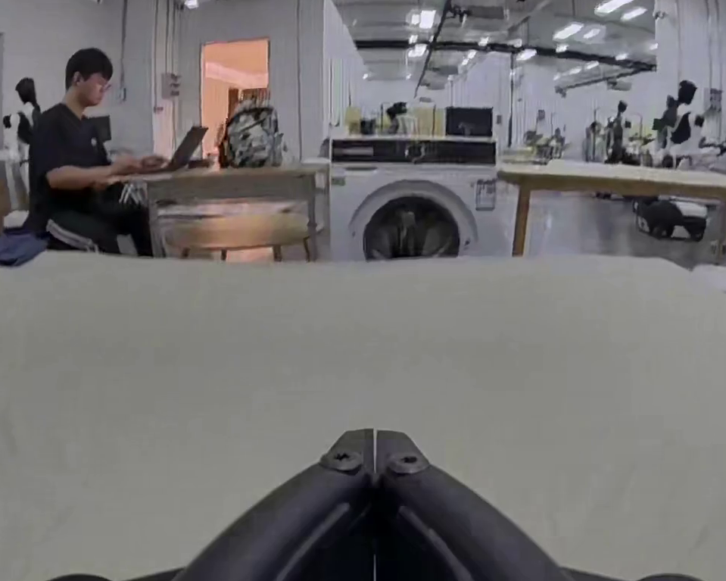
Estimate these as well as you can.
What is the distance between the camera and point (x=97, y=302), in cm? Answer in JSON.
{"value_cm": 73.1}
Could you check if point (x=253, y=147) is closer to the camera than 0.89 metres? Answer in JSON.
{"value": false}
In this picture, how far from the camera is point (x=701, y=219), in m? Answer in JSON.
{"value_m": 3.235}
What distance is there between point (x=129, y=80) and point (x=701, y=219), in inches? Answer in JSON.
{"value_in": 287.1}
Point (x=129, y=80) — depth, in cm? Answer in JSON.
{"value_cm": 513.1}
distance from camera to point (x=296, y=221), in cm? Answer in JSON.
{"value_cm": 194.1}
